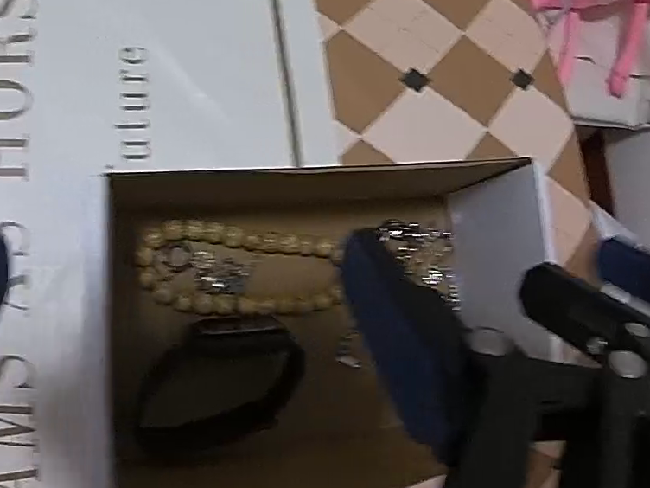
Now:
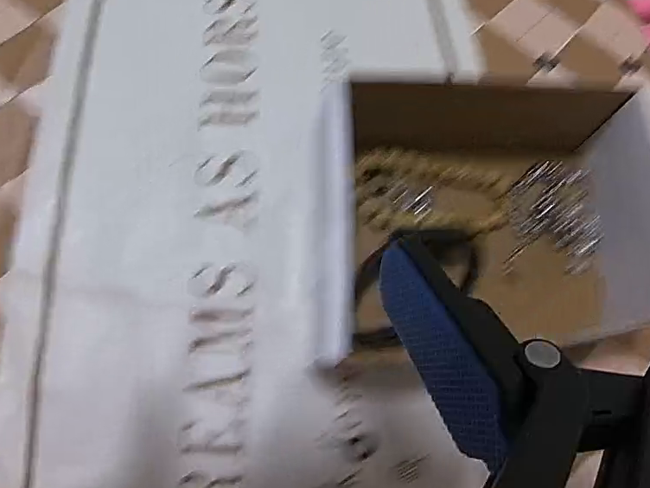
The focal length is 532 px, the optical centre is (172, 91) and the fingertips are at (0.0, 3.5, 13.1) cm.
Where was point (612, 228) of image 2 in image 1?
[477, 304]
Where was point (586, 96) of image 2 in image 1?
[460, 166]
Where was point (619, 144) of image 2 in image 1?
[497, 207]
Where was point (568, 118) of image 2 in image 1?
[431, 182]
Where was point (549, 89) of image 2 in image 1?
[408, 165]
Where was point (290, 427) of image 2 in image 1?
out of view
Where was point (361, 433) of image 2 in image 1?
out of view
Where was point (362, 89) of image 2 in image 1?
[126, 180]
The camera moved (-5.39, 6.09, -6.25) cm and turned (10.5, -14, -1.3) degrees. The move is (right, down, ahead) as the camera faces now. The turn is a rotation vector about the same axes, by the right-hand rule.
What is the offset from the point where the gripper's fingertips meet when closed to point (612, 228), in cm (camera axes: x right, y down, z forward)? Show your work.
Match in image 1: (477, 304)
Lens distortion: significant, but it mostly cancels in the depth
With the camera's turn undone = (477, 304) rotated by (-10.5, 14, 1.3) degrees = (728, 504)
Disparity in y = 504 - 228 = 276 px
Pixels from centre = 504 - 91 = 413 px
Depth = (focal length * move down - pixels from centre * move ahead) / disparity = (532 * 6.09 - 413 * (-6.25)) / 276 = (3239.88 - (-2581.25)) / 276 = 5821.13 / 276 = 21.1 cm
Right of the camera ~ 24.3 cm
Down from the camera ~ 7.6 cm
Offset = (right, down, depth) - fingertips = (24.3, 7.6, 21.1) - (0.0, 3.5, 13.1) = (24.3, 4.1, 8.0) cm
Between the fingers? no
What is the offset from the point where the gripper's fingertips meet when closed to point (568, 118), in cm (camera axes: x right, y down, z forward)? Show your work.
Match in image 1: (431, 182)
Lens distortion: significant, but it mostly cancels in the depth
With the camera's turn undone = (431, 182) rotated by (-10.5, 14, 1.3) degrees = (637, 323)
Disparity in y = 323 - 118 = 205 px
Pixels from centre = 323 - 91 = 232 px
Depth = (focal length * move down - pixels from centre * move ahead) / disparity = (532 * 6.09 - 232 * (-6.25)) / 205 = (3239.88 - (-1450)) / 205 = 4689.88 / 205 = 22.9 cm
Right of the camera ~ 21.4 cm
Down from the camera ~ 1.5 cm
Offset = (right, down, depth) - fingertips = (21.4, 1.5, 22.9) - (0.0, 3.5, 13.1) = (21.4, -2.0, 9.8) cm
Between the fingers? no
